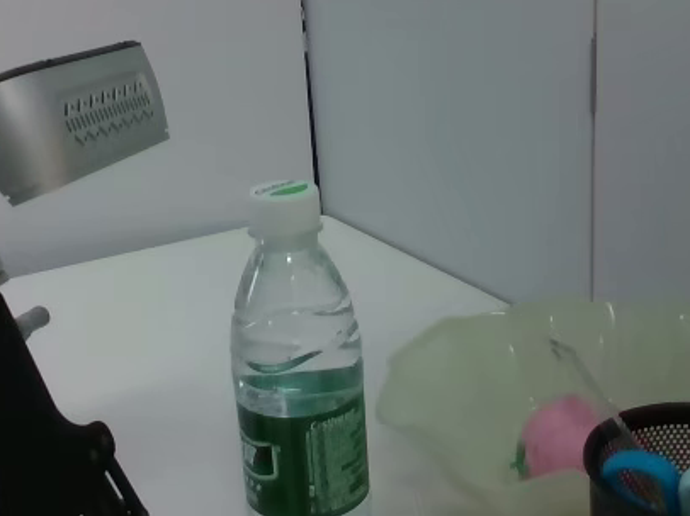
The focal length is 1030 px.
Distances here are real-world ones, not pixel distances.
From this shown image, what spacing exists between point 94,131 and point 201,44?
55.9cm

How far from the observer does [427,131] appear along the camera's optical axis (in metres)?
0.81

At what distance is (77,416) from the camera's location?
2.100 feet

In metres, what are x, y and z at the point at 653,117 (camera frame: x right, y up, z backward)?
(0.175, 0.080, -0.592)

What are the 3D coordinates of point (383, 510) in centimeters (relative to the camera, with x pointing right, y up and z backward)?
(1.9, -12.7, -52.6)

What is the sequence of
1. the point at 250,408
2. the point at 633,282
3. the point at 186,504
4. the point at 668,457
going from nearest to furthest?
the point at 668,457, the point at 250,408, the point at 186,504, the point at 633,282

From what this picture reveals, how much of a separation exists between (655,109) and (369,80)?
337mm

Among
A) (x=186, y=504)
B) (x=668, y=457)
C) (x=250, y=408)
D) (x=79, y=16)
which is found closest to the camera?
(x=668, y=457)

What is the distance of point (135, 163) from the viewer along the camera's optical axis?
927 mm

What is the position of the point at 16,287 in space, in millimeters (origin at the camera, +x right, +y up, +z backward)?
(-277, -25, -865)

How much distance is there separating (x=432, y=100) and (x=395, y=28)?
0.07m

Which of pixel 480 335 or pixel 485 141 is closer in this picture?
pixel 480 335

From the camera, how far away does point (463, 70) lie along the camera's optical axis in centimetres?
75.0

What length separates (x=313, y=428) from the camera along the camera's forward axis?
451 mm

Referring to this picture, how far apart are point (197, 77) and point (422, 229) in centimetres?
25.5

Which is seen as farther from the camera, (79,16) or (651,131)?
(79,16)

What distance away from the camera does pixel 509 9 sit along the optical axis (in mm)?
688

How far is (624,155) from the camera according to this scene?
0.62 metres

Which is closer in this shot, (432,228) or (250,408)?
(250,408)

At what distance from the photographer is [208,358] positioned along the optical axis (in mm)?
708

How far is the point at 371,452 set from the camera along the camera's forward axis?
57.8 centimetres

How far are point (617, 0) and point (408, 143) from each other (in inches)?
10.83

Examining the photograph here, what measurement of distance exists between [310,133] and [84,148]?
0.62 meters
